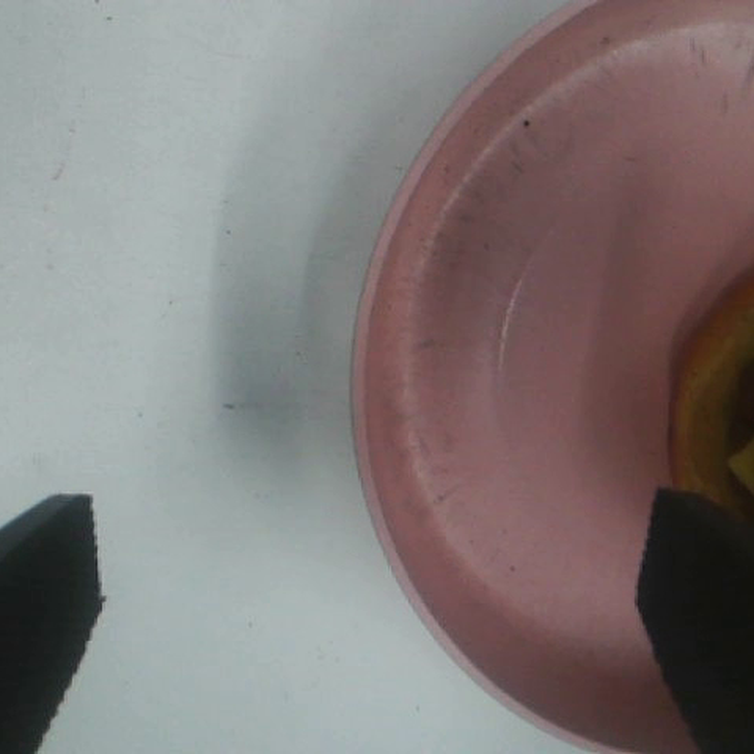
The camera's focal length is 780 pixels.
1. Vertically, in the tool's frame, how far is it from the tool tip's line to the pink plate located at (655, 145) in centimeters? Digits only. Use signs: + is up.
4.7
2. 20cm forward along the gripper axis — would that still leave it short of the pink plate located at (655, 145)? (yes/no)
No.
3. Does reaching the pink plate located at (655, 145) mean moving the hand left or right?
right
